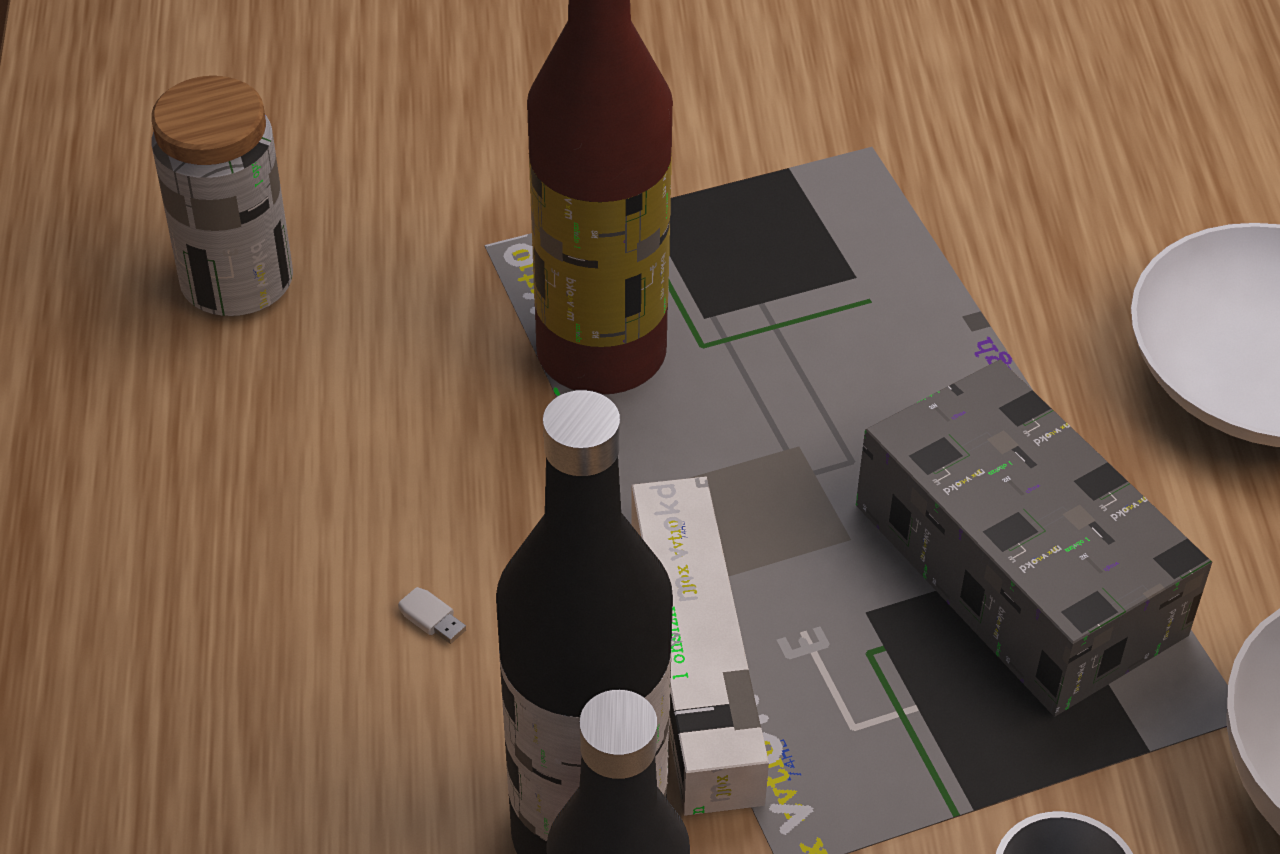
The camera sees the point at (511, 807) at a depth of 42.8 inches.
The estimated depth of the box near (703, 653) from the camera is 44.9 inches.
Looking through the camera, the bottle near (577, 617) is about 37.3 inches away.
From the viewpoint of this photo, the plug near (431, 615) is 47.1 inches away.
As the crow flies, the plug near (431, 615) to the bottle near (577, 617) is 10.4 inches.
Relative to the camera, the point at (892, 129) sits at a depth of 57.5 inches.
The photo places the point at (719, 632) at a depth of 45.2 inches.
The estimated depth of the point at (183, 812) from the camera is 44.3 inches.
